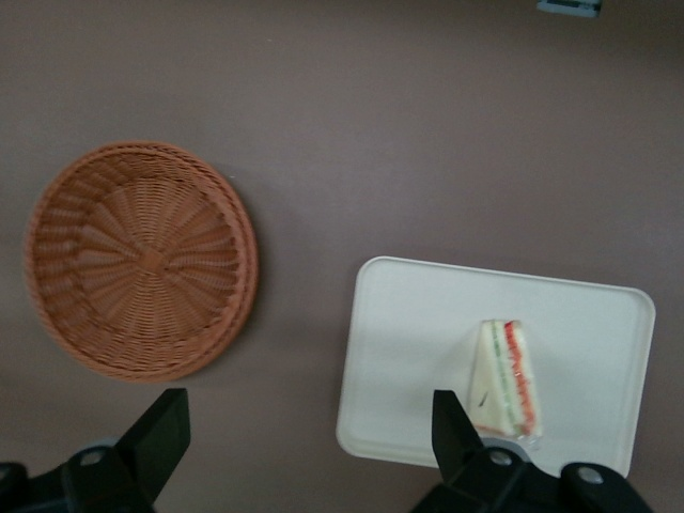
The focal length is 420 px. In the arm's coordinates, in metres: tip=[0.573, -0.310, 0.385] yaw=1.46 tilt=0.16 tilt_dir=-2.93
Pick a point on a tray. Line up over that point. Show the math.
Tray: pixel (419, 312)
Where the gripper would land: (349, 296)
Offset right in the image ≈ 0.091 m
Offset up in the image ≈ -0.021 m
Image right, in the arm's axes = (cos(yaw), sin(yaw)) = (cos(1.46), sin(1.46)) = (0.111, 0.994)
Image up, in the arm's axes = (-sin(yaw), cos(yaw)) = (-0.994, 0.111)
Move = offset right × image right + offset up × image up = 0.091 × (0.111, 0.994) + (-0.021) × (-0.994, 0.111) = (0.031, 0.088) m
New position = tip + move = (0.573, -0.310) + (0.031, 0.088) = (0.604, -0.222) m
Distance to move = √(0.031² + 0.088²) = 0.093 m
Lined up already (within 0.02 m)? 0.093 ≥ 0.02, so no
